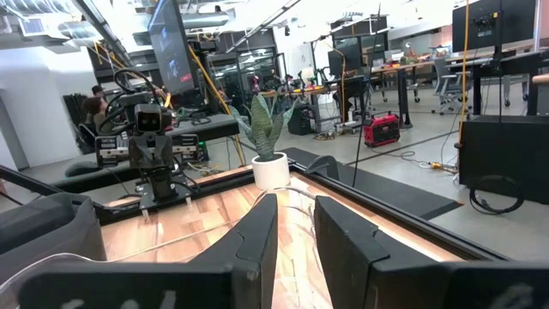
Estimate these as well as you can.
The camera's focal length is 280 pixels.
Is it point column 26, row 150 or point column 209, row 224 that's farther from the camera? Reply in plain English. -> That's point column 26, row 150.
Using depth, how far is point column 21, row 179 from point column 209, row 224? Measure in meters. Reply in plain English. -> About 0.44 m, straight-line.
Depth-wise, which is further back, point column 333, row 95 or point column 21, row 179? Reply in plain English. -> It would be point column 333, row 95.
Find the depth of point column 325, row 117. Measure in meters. Reply in plain English. -> It's roughly 4.49 m from the lens.
Looking at this photo, is point column 255, row 193 or point column 515, row 21 farther from where the picture was taken? Reply in plain English. -> Point column 515, row 21 is further.
